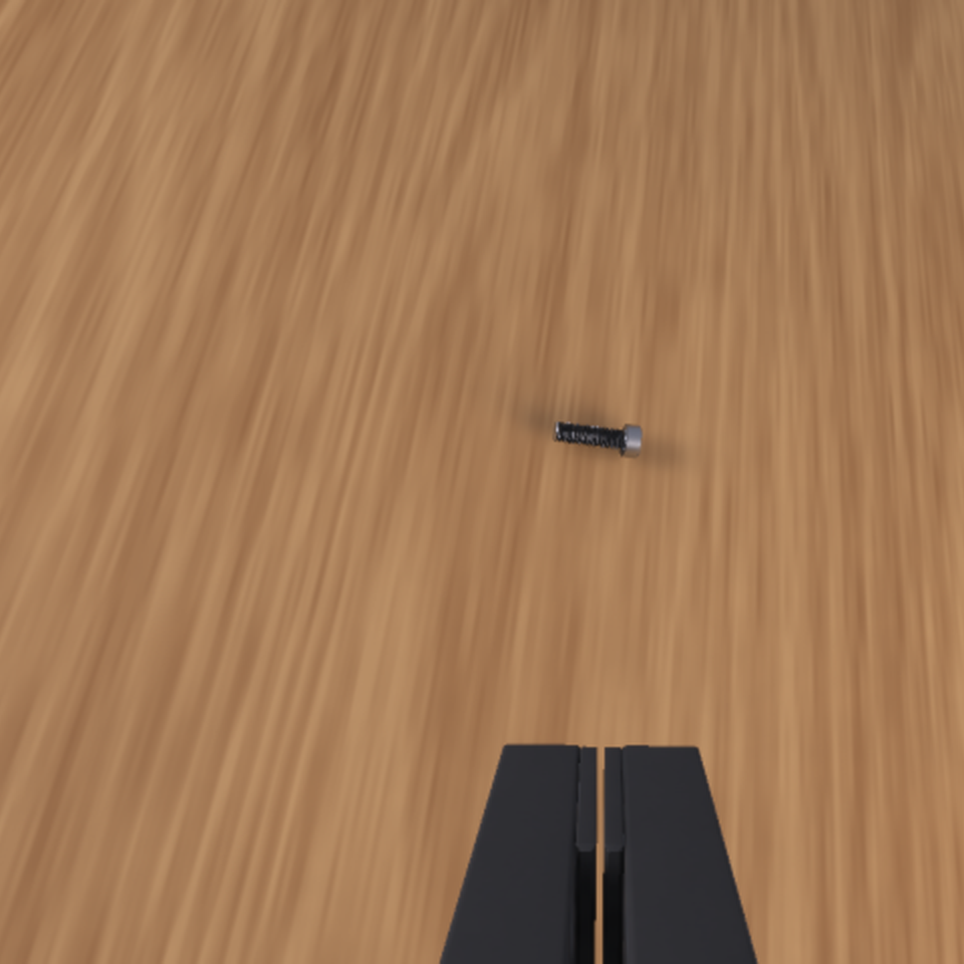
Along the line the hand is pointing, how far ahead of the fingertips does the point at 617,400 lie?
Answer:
29.1 centimeters
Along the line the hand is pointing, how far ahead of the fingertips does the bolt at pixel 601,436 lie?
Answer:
26.8 centimeters
